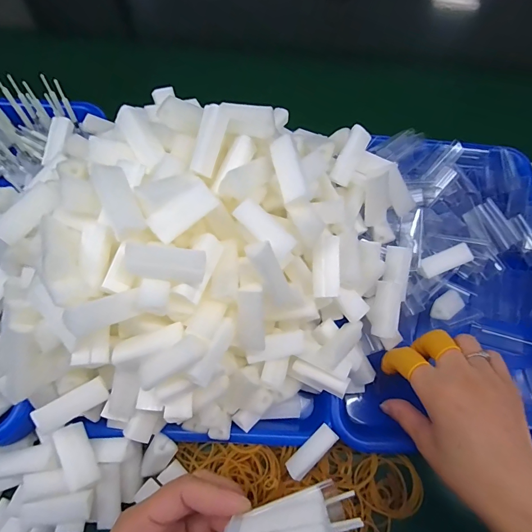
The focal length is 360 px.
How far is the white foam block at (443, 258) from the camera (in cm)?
32.1
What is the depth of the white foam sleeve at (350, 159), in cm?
29.5
